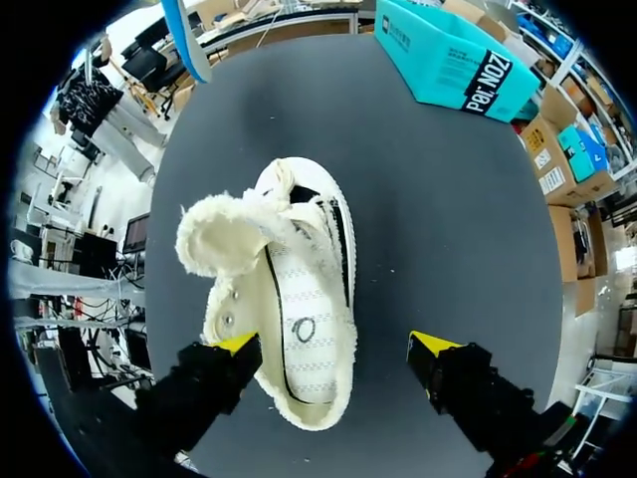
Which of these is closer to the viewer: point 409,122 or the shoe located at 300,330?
the shoe located at 300,330
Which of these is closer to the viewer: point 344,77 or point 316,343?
point 316,343
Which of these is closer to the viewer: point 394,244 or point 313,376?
point 313,376
